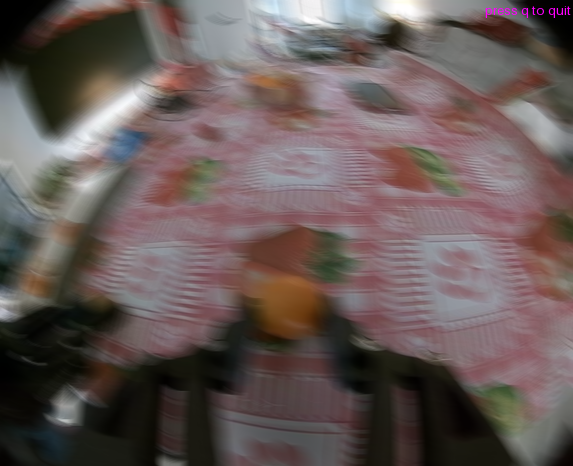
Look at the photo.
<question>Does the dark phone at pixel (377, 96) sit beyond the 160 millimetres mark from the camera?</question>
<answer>yes</answer>
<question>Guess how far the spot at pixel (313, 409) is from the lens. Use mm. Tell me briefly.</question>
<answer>93 millimetres from the camera.</answer>
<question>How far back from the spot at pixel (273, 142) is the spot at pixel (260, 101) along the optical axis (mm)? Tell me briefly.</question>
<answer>Roughly 58 millimetres.</answer>
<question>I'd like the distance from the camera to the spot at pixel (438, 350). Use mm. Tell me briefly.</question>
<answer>About 98 millimetres.</answer>
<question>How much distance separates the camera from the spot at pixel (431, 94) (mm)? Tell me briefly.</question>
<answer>280 millimetres.</answer>
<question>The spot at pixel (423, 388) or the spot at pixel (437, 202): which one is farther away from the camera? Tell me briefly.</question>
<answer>The spot at pixel (437, 202), by depth.</answer>
